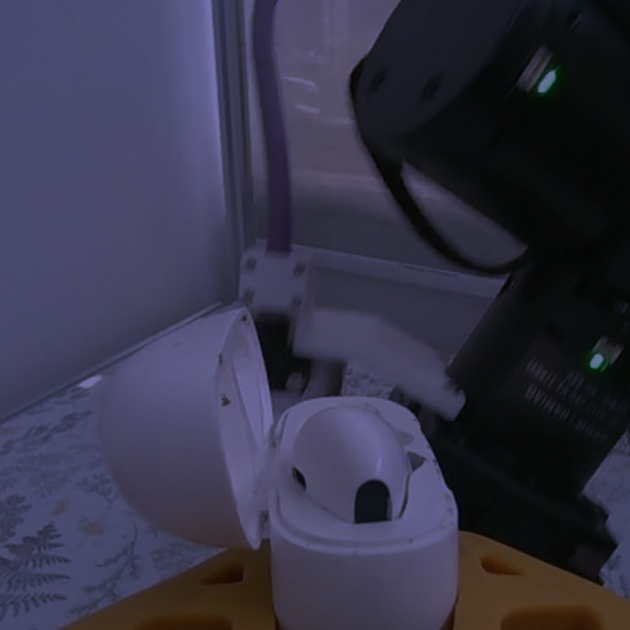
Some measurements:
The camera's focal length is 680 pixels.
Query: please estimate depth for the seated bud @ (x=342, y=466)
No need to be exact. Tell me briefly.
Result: Depth: 68 mm.
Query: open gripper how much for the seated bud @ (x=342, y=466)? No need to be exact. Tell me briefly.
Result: Around 13 mm, I'd say.
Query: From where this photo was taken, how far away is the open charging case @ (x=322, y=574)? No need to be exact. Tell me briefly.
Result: Maybe 65 mm.
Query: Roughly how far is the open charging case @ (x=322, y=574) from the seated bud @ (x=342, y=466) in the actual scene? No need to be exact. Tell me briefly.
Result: Best guess: 10 mm.
